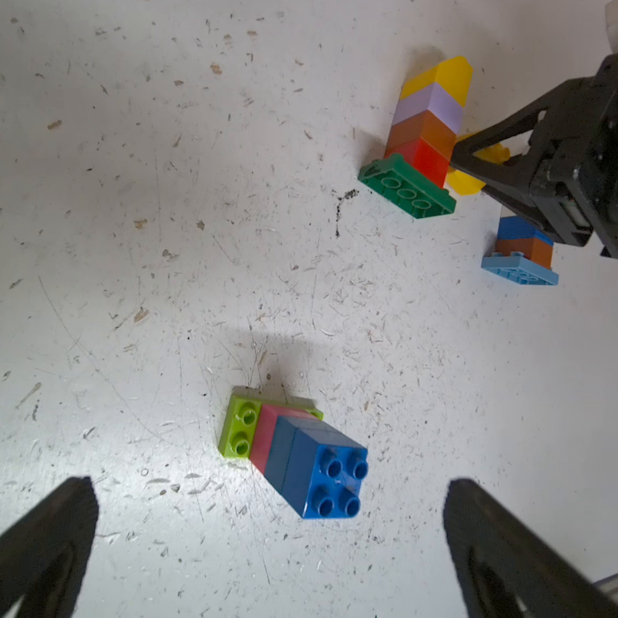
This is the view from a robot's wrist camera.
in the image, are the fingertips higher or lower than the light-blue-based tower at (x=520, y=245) In the image, the fingertips appear lower than the light-blue-based tower at (x=520, y=245).
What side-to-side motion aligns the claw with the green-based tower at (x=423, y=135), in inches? Should be 3.9 inches right.
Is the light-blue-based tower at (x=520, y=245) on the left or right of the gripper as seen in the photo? Easy: right.
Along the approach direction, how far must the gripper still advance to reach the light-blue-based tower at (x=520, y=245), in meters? 0.228 meters ahead.
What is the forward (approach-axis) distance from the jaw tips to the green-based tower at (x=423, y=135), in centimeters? It's 19.0 centimeters.
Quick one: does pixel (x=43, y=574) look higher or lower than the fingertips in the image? In the image, pixel (x=43, y=574) appears lower than the fingertips.
